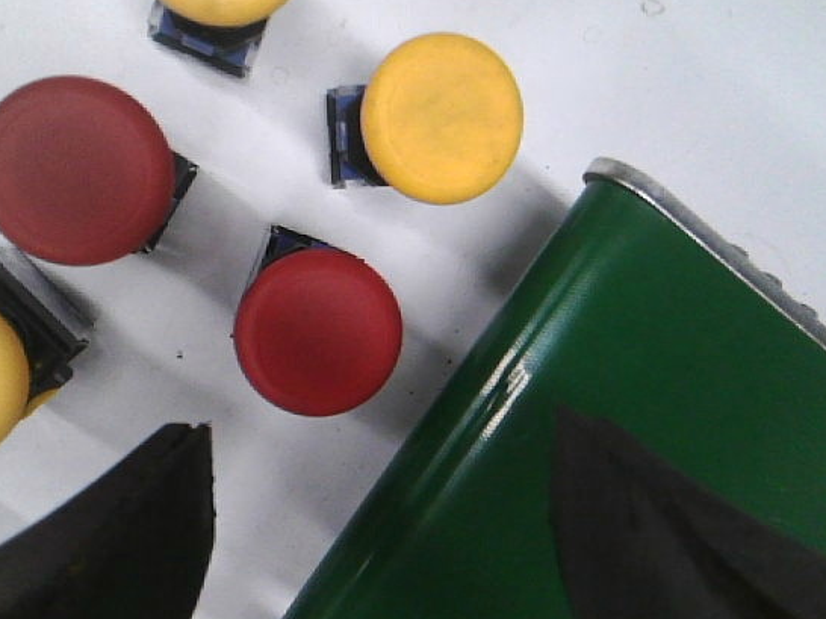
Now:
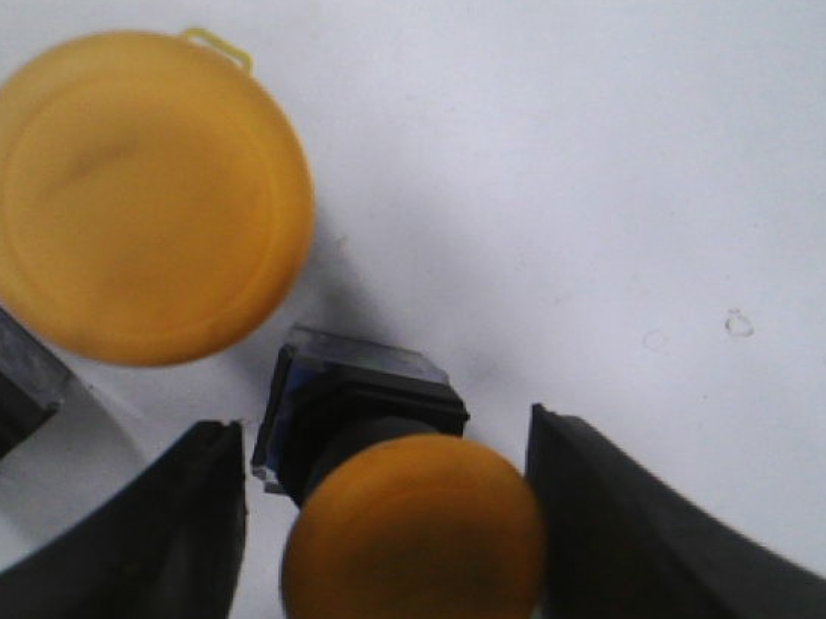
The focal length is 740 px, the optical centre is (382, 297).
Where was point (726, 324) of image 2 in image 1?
[642, 8]
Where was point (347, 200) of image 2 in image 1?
out of view
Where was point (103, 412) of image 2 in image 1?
[224, 190]
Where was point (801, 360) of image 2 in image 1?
[712, 21]
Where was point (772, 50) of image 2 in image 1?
out of view
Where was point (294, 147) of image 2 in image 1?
out of view
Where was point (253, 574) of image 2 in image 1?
hidden
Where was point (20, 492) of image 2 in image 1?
[188, 259]
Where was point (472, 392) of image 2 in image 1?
hidden
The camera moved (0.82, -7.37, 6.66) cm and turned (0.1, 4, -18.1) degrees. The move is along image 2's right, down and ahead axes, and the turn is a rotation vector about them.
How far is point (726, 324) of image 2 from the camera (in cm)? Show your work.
Same point in image 1: (642, 8)
Lens distortion: small
With the camera's turn undone = (642, 8) rotated by (-0.1, -4, 18.1) degrees = (660, 101)
Disparity in y = 101 - 324 = -223 px
Pixels from centre = 101 - 297 = -196 px
Depth = (focal length * move down - pixels from centre * move ahead) / disparity = (740 * (-7.37) - (-196) * 6.66) / (-223) = (-5453.8 - (-1305.36)) / (-223) = -4148.44 / (-223) = 18.6 cm
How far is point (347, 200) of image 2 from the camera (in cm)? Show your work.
Same point in image 1: out of view, so can't triangulate
Depth by eye ~ 16.3 cm
